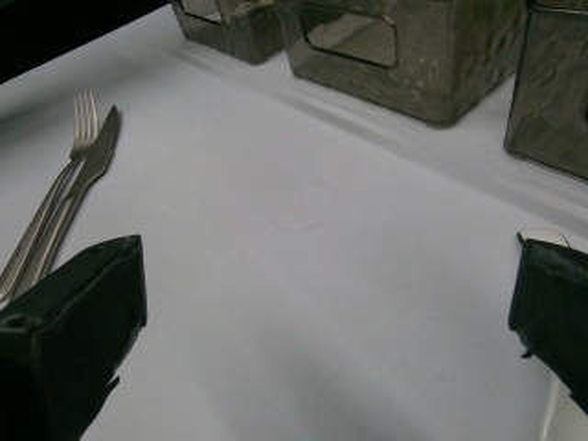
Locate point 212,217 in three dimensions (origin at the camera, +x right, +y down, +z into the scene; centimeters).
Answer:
(-4.9, -0.2, 23.6)

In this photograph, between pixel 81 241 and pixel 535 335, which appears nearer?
pixel 535 335

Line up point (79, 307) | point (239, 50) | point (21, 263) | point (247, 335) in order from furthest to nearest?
1. point (239, 50)
2. point (21, 263)
3. point (247, 335)
4. point (79, 307)

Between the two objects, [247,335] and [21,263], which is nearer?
[247,335]

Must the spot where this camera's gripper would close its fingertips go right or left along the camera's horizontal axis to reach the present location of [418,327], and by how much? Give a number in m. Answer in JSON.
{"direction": "right", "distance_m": 0.044}

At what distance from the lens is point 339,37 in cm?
34.6

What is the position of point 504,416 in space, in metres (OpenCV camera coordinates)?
(0.071, 0.066, 0.135)

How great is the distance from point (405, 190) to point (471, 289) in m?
0.066

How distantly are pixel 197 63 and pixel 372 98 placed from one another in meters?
0.204

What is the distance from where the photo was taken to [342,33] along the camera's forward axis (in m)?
0.347

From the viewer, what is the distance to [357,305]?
17.6cm

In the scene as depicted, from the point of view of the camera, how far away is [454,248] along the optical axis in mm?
184

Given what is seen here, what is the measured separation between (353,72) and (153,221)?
163 mm

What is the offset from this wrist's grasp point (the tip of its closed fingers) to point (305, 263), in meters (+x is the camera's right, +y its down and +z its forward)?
(-0.001, 0.015, 0.086)

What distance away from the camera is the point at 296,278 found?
19.3 centimetres

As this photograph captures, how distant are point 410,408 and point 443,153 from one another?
142 mm

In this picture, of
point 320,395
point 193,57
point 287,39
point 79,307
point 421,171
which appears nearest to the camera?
point 79,307

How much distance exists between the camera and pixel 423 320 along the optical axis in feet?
0.540

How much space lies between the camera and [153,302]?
20.4cm

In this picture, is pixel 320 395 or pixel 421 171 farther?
pixel 421 171

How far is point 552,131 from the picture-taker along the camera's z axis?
18.9 cm

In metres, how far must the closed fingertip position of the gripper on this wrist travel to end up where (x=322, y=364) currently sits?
0.072

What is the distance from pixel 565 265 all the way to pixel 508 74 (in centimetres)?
22.6

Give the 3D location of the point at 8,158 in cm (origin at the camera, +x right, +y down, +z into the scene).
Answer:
(-25.9, -5.6, 35.4)

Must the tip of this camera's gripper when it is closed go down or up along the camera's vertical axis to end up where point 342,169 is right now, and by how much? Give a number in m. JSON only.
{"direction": "up", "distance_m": 0.037}

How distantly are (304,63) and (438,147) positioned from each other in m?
0.132

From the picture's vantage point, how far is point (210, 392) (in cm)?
16.5
